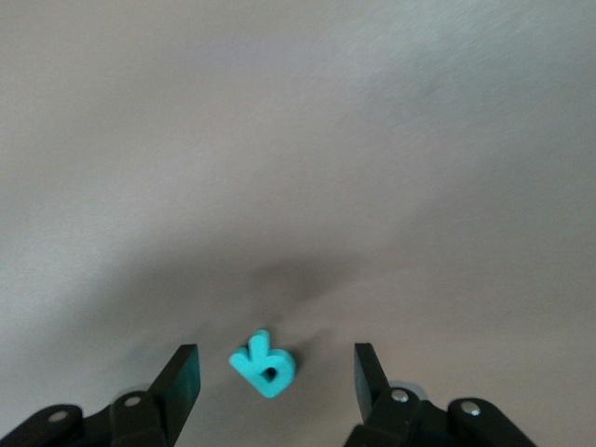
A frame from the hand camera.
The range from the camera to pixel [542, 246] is 18.9 centimetres.
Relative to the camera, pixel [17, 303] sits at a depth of 21.5 centimetres.
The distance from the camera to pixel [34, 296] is 21.3 centimetres.
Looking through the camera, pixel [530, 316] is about 19.7 centimetres away.
